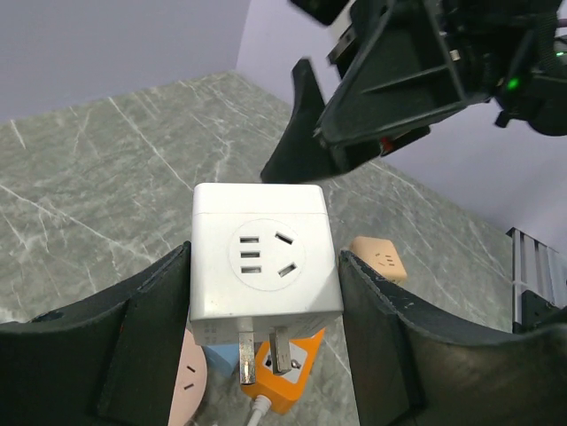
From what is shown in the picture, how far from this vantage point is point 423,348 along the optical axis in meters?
0.06

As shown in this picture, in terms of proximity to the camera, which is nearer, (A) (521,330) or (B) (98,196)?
(B) (98,196)

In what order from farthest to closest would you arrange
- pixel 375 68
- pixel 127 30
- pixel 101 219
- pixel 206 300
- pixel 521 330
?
pixel 127 30, pixel 521 330, pixel 101 219, pixel 375 68, pixel 206 300

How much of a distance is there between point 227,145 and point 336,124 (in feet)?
1.42

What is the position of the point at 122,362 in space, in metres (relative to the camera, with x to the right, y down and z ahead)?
(-0.037, 0.034, 0.080)

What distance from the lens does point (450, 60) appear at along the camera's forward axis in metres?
0.18

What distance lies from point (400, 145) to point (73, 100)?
19.81 inches

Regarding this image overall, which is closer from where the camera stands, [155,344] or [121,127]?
[155,344]

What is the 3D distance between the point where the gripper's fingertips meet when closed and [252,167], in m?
0.42

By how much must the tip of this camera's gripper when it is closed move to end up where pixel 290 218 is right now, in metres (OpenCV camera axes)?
(0.009, -0.016, -0.005)

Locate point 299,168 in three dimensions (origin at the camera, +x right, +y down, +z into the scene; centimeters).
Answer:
(1.2, -3.4, 25.5)

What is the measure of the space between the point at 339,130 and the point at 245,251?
0.08m

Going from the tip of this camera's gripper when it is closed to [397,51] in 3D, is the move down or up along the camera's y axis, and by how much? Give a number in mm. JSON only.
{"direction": "up", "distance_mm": 106}

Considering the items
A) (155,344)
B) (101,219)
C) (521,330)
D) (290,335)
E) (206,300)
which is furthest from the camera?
(521,330)

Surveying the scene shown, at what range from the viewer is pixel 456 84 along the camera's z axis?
0.584ft

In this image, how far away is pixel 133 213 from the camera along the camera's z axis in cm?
40.9

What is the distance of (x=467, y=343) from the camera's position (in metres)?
0.05

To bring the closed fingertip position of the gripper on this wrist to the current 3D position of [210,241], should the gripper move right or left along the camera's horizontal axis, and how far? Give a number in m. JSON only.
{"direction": "left", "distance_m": 0.022}

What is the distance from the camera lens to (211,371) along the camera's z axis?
1.014 feet

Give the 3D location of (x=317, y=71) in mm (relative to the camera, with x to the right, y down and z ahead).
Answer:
(75, -306, 737)

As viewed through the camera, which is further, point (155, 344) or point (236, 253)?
point (236, 253)

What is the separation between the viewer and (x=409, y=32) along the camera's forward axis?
0.19 m

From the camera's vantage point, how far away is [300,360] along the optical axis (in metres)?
0.31

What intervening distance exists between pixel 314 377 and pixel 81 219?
0.30 m

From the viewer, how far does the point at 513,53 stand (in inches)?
9.73

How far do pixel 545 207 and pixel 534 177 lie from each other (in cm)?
6.6

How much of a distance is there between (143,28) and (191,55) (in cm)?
13.7
